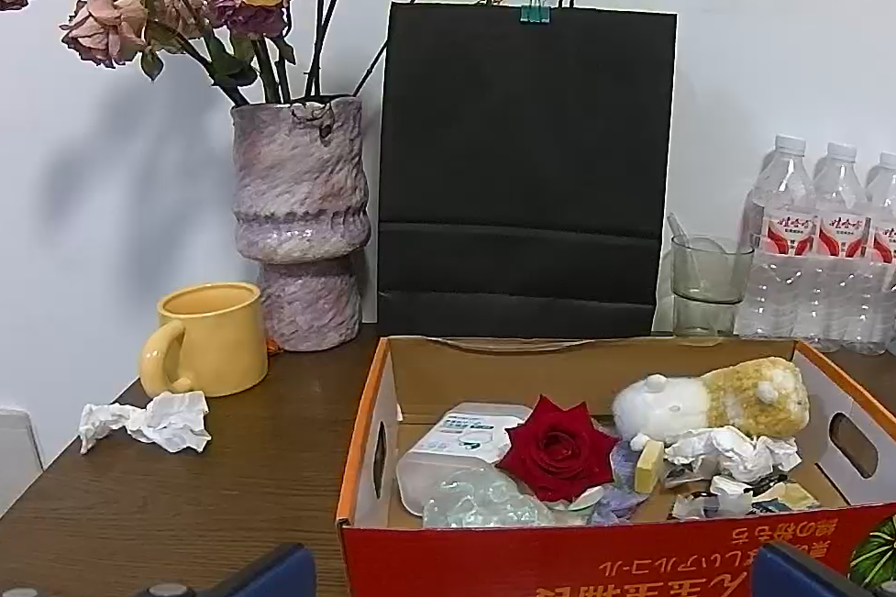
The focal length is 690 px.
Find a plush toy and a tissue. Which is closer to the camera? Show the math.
Plush toy: pixel (759, 396), depth ≈ 41.8 cm
Tissue: pixel (169, 421), depth ≈ 47.2 cm
Depths: 41.8 < 47.2
Closer: plush toy
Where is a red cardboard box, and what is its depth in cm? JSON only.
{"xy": [444, 582], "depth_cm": 30.3}
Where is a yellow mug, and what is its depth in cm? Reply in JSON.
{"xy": [209, 347], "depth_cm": 52.5}
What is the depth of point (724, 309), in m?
0.68
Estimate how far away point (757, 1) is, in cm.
60.7
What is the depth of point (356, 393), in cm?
56.4
